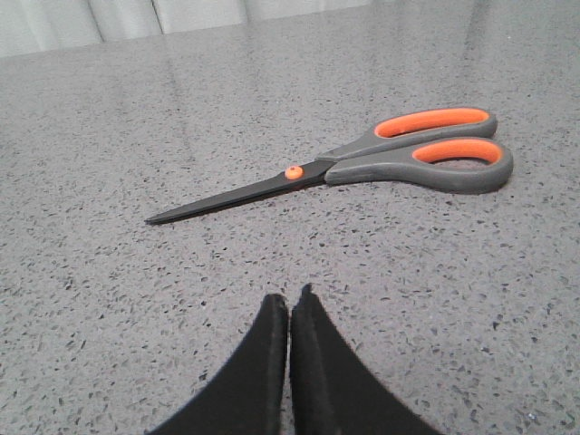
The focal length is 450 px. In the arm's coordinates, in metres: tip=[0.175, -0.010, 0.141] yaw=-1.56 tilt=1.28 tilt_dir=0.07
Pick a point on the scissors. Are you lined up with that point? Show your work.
Scissors: pixel (400, 149)
Spot straight below the gripper: (310, 408)
Error right in the picture ≈ 0.056 m
Error up in the picture ≈ 0.141 m
Picture right, in the arm's axes = (cos(yaw), sin(yaw)) = (cos(-1.56), sin(-1.56)) = (0.011, -1.000)
Picture up, in the arm's axes = (-sin(yaw), cos(yaw)) = (1.000, 0.011)
Move = error right × picture right + error up × picture up = 0.056 × (0.011, -1.000) + 0.141 × (1.000, 0.011) = (0.142, -0.054) m
Goal = tip + move = (0.175, -0.010) + (0.142, -0.054) = (0.317, -0.064) m
Distance to move = √(0.142² + (-0.054)²) = 0.152 m
Lined up (within 0.02 m)? 0.152 ≥ 0.02, so no
